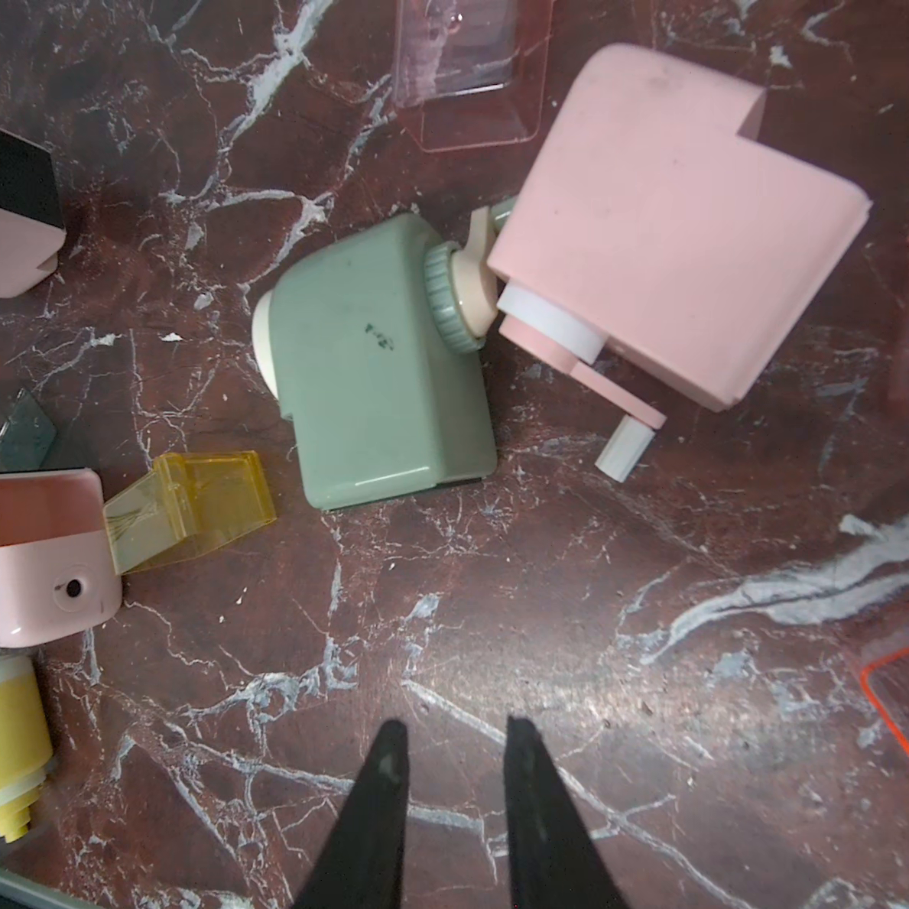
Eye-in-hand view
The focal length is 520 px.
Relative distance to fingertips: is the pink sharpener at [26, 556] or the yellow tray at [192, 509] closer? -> closer: the yellow tray
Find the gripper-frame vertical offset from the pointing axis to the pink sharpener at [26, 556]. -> down by 0.061 m
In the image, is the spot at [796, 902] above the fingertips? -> no
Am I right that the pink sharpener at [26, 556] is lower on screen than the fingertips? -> no
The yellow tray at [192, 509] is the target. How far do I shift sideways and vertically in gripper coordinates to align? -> left by 0.105 m / down by 0.022 m
